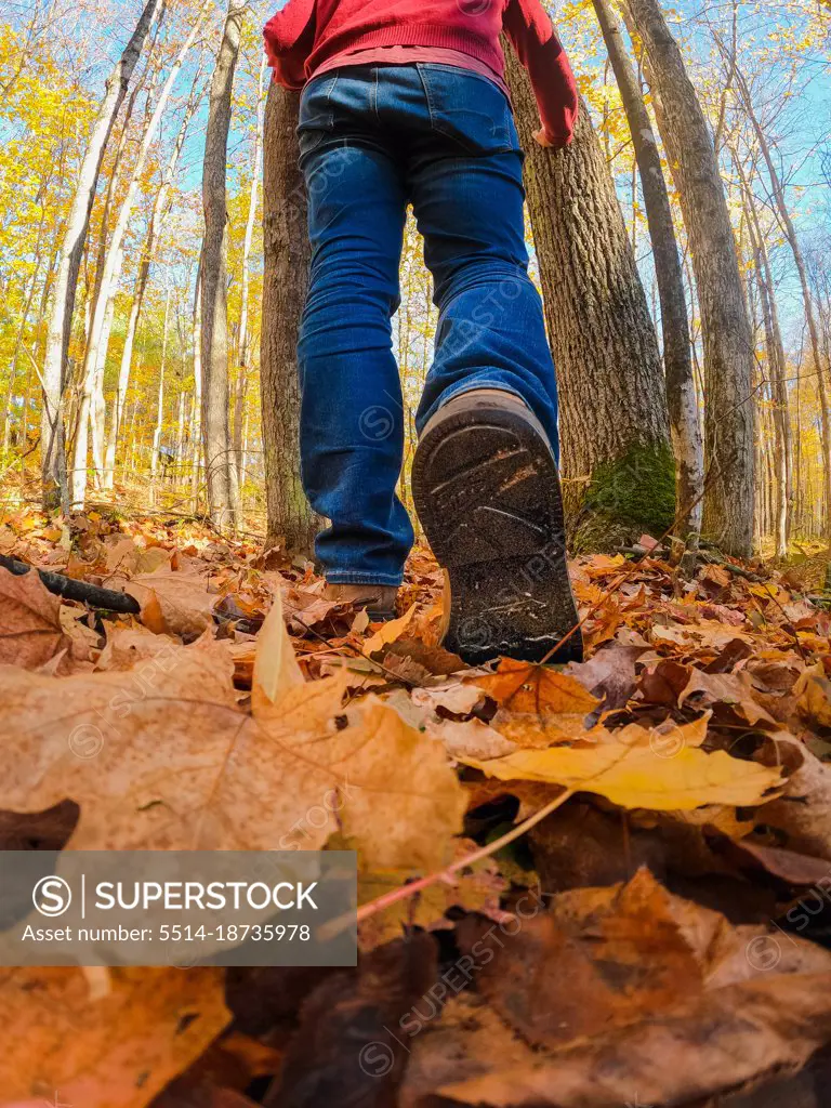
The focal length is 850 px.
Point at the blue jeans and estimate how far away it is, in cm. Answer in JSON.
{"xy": [360, 288], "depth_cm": 124.0}
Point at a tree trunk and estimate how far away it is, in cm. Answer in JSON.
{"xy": [598, 338], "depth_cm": 278.3}
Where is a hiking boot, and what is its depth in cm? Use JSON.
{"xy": [497, 528], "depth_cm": 97.2}
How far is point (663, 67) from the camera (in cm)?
361.4
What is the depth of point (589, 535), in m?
2.66
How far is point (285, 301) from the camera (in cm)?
280.4
